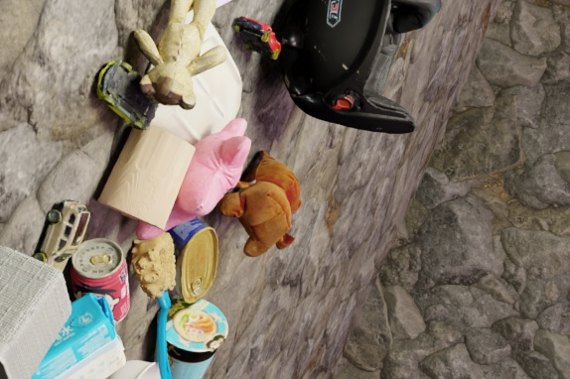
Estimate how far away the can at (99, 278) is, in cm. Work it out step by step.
Edges: (116, 242), (116, 322)
Physical size ≈ 9.4 cm
Apparent size = 322 − 242 = 80 px
Focal length ≈ 910 px
Depth = focal length × physical size / apparent size = 910 × 9.4 / 80 = 106.9 cm
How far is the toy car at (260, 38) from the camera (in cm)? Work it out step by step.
Edges: (233, 24), (281, 47)
Physical size ≈ 7.4 cm
Apparent size = √((281 − 233)² + (47 − 24)²) = 53 px
Depth = focal length × physical size / apparent size = 910 × 7.4 / 53 = 127.1 cm
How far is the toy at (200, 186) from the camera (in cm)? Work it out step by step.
Edges: (238, 117), (153, 238)
Physical size ≈ 18.3 cm
Apparent size = √((238 − 153)² + (238 − 117)²) = 148 px
Depth = focal length × physical size / apparent size = 910 × 18.3 / 148 = 112.5 cm
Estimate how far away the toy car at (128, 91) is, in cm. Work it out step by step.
Edges: (99, 69), (153, 117)
Physical size ≈ 8.0 cm
Apparent size = √((153 − 99)² + (117 − 69)²) = 72 px
Depth = focal length × physical size / apparent size = 910 × 8.0 / 72 = 101.1 cm
